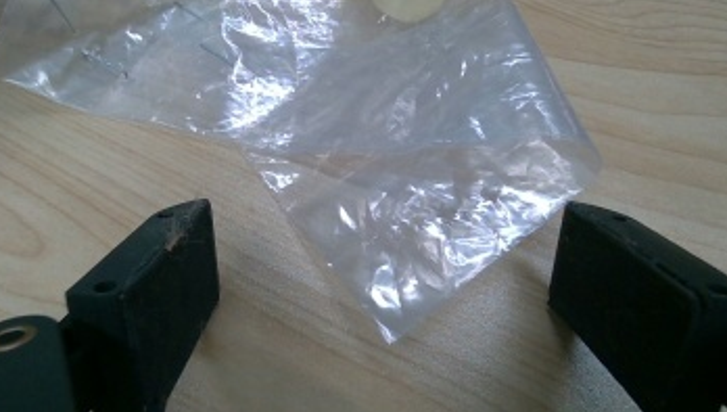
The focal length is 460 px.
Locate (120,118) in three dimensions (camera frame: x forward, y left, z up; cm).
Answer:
(12.4, 6.8, 2.4)

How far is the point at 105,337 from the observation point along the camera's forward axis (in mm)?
59

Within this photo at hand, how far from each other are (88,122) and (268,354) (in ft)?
0.27

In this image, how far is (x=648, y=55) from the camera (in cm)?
14.3

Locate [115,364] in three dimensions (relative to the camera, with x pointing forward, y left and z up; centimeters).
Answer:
(6.0, 3.4, -2.2)

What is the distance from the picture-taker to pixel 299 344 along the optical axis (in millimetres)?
97

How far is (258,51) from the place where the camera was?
0.14 meters

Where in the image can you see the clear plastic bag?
(397, 159)

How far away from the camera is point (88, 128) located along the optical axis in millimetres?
122

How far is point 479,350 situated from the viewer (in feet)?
0.32

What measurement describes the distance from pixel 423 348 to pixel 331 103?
71 millimetres

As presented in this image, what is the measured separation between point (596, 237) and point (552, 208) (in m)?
0.04

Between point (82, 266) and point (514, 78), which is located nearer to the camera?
point (82, 266)

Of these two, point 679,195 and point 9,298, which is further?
point 679,195

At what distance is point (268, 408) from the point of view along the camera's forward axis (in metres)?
0.09

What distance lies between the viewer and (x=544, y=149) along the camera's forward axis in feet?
0.40

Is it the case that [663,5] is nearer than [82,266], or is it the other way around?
[82,266]

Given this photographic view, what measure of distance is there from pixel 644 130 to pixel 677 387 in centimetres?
8.7
